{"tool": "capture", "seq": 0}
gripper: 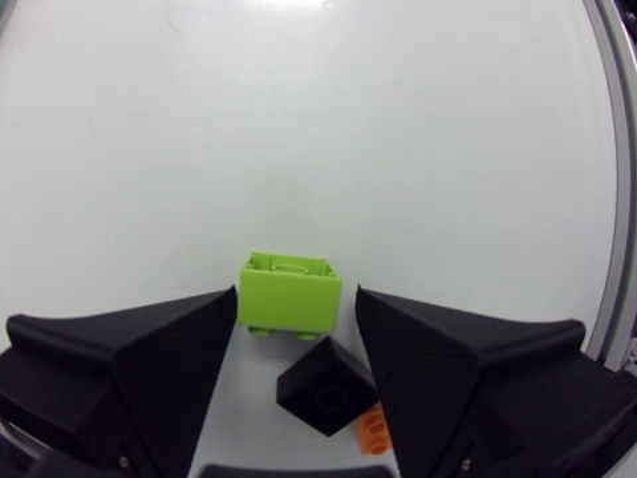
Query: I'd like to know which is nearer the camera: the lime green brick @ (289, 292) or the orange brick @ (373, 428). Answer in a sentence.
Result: Of the lime green brick @ (289, 292) and the orange brick @ (373, 428), the lower depth value goes to the lime green brick.
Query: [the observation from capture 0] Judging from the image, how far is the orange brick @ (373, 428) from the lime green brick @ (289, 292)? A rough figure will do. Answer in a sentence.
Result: The 3D distance between the orange brick @ (373, 428) and the lime green brick @ (289, 292) comes to 8 centimetres.
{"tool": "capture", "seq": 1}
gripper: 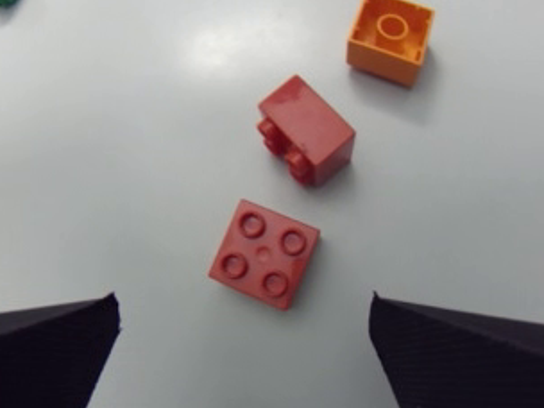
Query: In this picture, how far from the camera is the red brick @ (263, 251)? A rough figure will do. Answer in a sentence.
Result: The red brick @ (263, 251) is at a depth of 14 centimetres.
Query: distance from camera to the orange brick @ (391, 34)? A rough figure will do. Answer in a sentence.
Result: The orange brick @ (391, 34) has a depth from the camera of 16 centimetres.
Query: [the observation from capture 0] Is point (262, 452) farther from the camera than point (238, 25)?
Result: Yes.
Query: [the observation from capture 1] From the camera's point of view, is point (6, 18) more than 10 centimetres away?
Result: Yes.
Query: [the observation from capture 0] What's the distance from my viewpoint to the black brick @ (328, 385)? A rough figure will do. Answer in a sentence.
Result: The range from the camera to the black brick @ (328, 385) is 11 centimetres.
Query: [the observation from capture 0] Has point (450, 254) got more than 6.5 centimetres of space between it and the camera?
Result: Yes.
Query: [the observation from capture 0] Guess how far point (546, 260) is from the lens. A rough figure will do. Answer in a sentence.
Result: Point (546, 260) has a depth from the camera of 14 centimetres.
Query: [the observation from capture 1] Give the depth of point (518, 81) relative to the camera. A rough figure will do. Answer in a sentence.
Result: From the lens, point (518, 81) is about 16 centimetres away.
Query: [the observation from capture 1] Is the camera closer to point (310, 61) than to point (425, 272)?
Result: No.
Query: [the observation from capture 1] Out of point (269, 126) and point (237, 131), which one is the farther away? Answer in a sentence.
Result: Between point (269, 126) and point (237, 131), the object deeper in the scene is point (237, 131).
